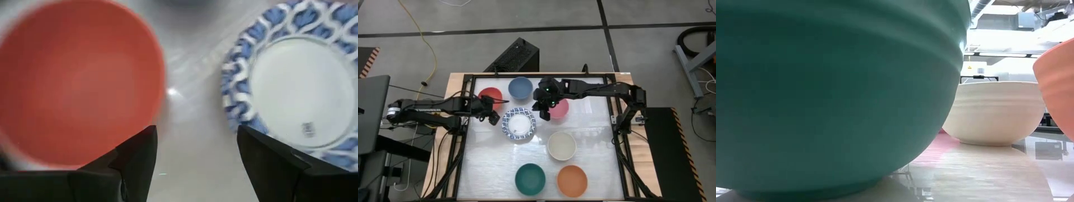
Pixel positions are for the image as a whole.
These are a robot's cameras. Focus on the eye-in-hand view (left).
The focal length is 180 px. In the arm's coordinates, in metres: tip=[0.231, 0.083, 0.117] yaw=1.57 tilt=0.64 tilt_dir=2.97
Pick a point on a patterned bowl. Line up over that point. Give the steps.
Patterned bowl: at (296, 84)
Spot straight below the gripper: (176, 146)
Error right in the picture ≈ 0.148 m
Error up in the picture ≈ 0.073 m
Picture right, in the arm's axes = (cos(yaw), sin(yaw)) = (cos(1.57), sin(1.57)) = (0.001, 1.000)
Picture up, in the arm's axes = (-sin(yaw), cos(yaw)) = (-1.000, 0.001)
Move = error right * picture right + error up * picture up = 0.148 * (0.001, 1.000) + 0.073 * (-1.000, 0.001) = (-0.073, 0.148) m
New position = tip + move = (0.231, 0.083) + (-0.073, 0.148) = (0.158, 0.231) m
Length of the move = sqrt((-0.073)^2 + 0.148^2) = 0.165 m
Lined up before moving (within 0.02 m)? 0.165 >= 0.02, so no
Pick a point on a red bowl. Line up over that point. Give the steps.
Red bowl: at (79, 84)
Spot straight below the gripper: (176, 146)
Error right in the picture ≈ -0.125 m
Error up in the picture ≈ 0.074 m
Picture right, in the arm's axes = (cos(yaw), sin(yaw)) = (cos(1.57), sin(1.57)) = (0.001, 1.000)
Picture up, in the arm's axes = (-sin(yaw), cos(yaw)) = (-1.000, 0.001)
Move = error right * picture right + error up * picture up = -0.125 * (0.001, 1.000) + 0.074 * (-1.000, 0.001) = (-0.074, -0.125) m
New position = tip + move = (0.231, 0.083) + (-0.074, -0.125) = (0.157, -0.042) m
Length of the move = sqrt((-0.074)^2 + (-0.125)^2) = 0.145 m
Lined up before moving (within 0.02 m)? 0.145 >= 0.02, so no
